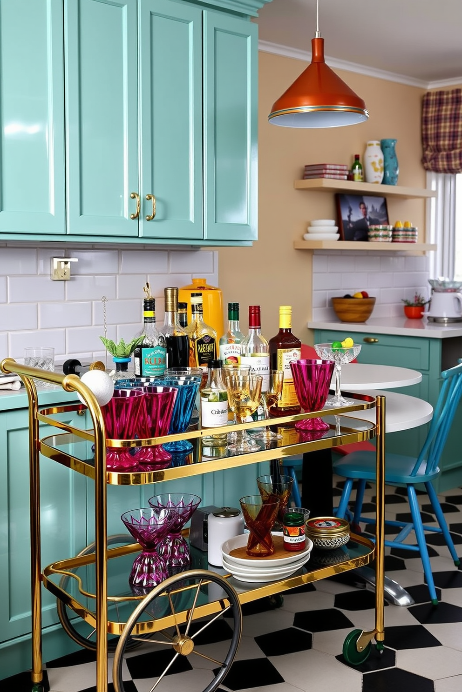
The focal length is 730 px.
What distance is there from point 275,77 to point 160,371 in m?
2.35

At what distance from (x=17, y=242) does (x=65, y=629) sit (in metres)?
1.35

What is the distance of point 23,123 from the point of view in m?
2.38

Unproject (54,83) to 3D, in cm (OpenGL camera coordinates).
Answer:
(-58, 87, -243)

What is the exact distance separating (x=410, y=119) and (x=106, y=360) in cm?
318

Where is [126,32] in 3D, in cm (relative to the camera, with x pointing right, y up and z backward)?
(-37, 111, -260)

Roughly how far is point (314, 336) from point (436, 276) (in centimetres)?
135

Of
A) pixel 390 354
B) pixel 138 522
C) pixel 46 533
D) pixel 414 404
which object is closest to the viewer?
pixel 138 522

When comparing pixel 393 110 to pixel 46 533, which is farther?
pixel 393 110

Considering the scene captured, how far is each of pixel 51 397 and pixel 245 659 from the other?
1045 millimetres

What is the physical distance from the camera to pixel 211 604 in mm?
1870

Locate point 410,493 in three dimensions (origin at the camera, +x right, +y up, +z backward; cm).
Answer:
(70, -58, -288)

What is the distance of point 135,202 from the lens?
267cm

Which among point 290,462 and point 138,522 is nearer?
point 138,522

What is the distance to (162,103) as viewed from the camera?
273 centimetres

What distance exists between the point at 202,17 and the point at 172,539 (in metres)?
1.97

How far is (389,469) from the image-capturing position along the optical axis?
294 cm

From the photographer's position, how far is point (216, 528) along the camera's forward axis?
7.02ft

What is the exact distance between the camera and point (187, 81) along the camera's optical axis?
2.80m

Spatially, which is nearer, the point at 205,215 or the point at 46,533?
the point at 46,533

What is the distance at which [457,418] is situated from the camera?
4.19 m

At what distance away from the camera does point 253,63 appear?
3.01 metres

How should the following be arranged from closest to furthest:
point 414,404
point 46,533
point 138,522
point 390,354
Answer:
point 138,522
point 46,533
point 414,404
point 390,354
